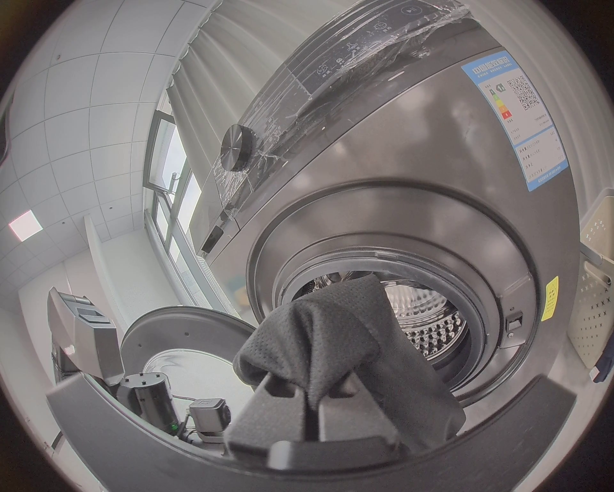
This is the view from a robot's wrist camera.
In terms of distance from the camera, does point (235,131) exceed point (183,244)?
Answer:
no
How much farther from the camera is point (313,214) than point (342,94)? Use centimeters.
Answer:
7.2
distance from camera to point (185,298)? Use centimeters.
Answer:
292.3
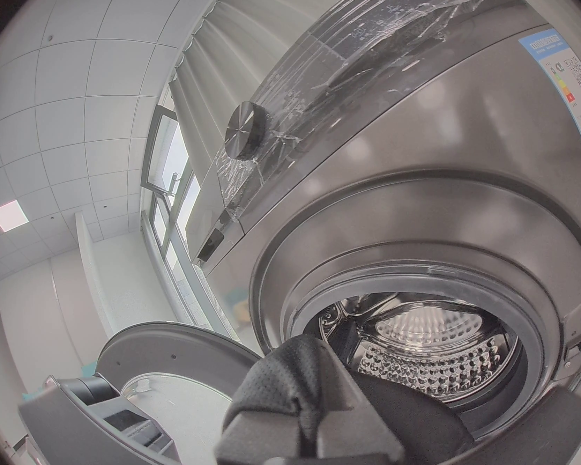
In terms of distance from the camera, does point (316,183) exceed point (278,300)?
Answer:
no
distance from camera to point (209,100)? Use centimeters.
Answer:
103.1
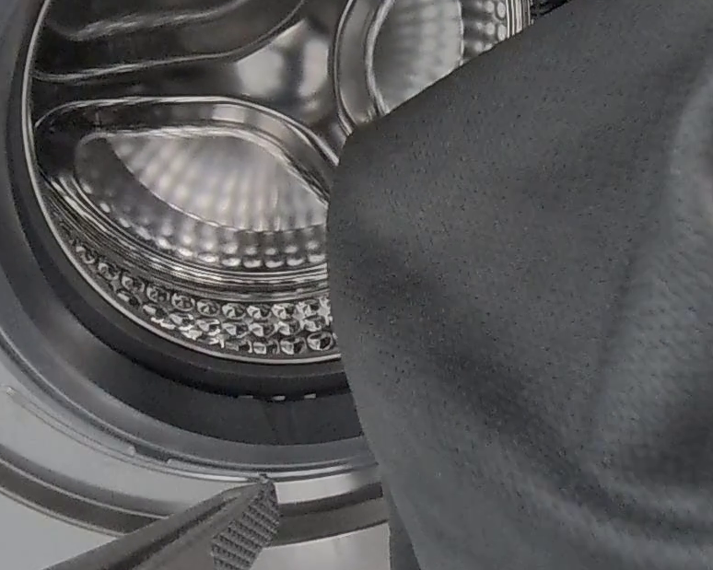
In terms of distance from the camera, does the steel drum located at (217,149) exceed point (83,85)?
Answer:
yes
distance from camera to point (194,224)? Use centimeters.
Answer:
50.9
